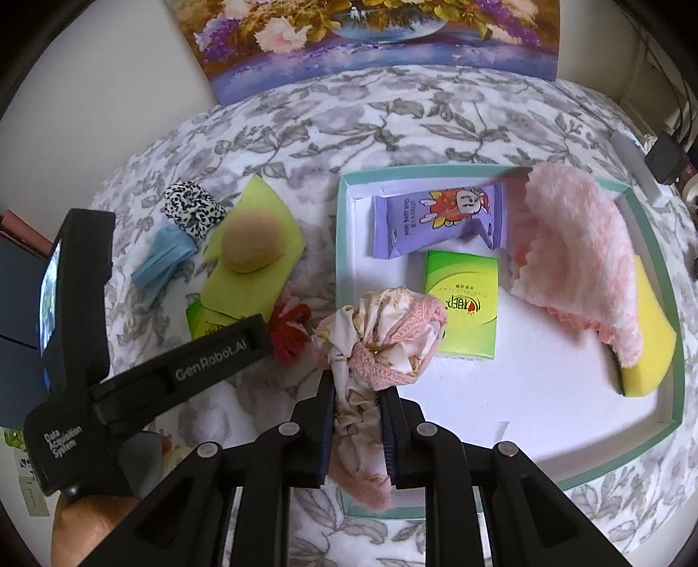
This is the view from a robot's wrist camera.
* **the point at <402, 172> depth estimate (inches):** 7
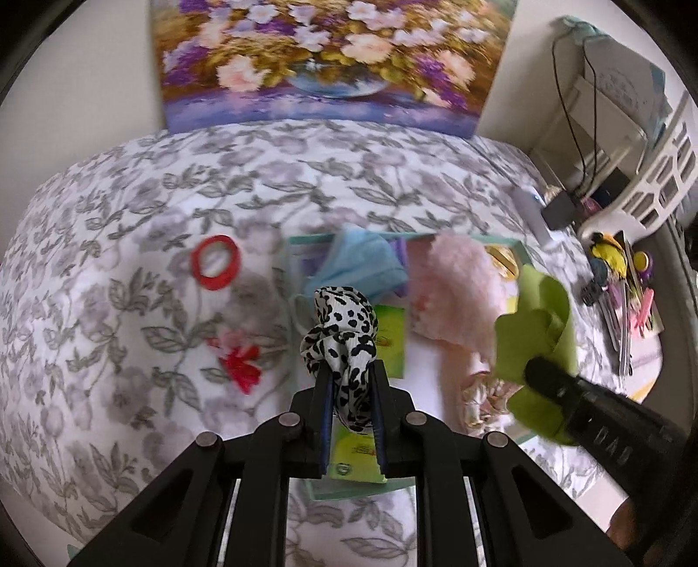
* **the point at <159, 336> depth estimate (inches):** 9
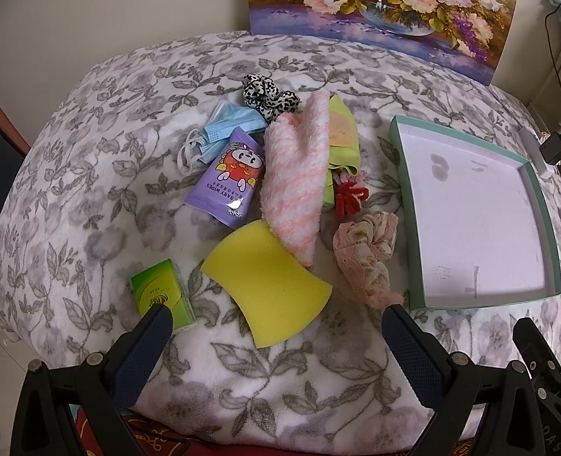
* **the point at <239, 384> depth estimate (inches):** 7
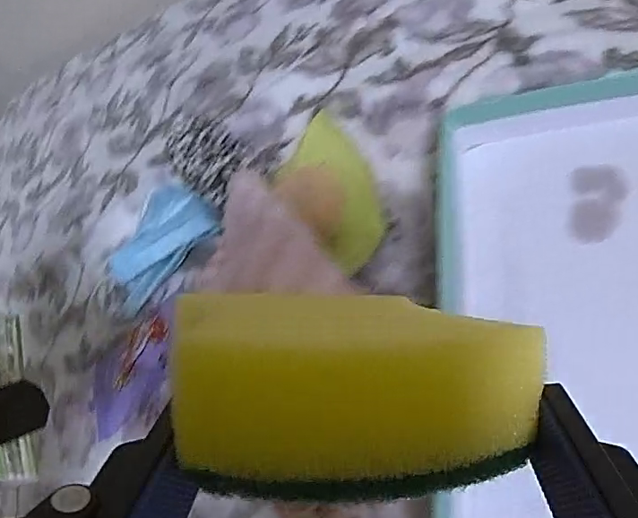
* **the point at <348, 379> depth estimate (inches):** 3
